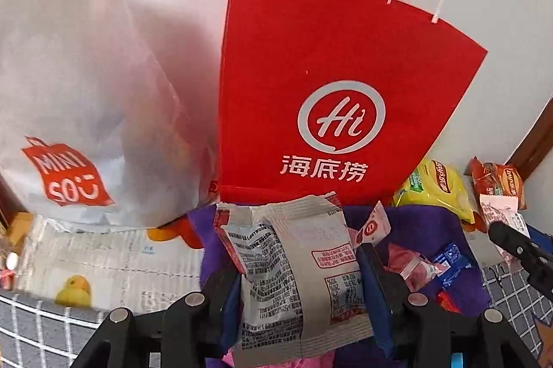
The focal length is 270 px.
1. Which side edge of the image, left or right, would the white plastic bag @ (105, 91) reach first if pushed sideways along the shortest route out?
left
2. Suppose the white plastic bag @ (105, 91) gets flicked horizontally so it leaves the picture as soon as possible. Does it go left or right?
left
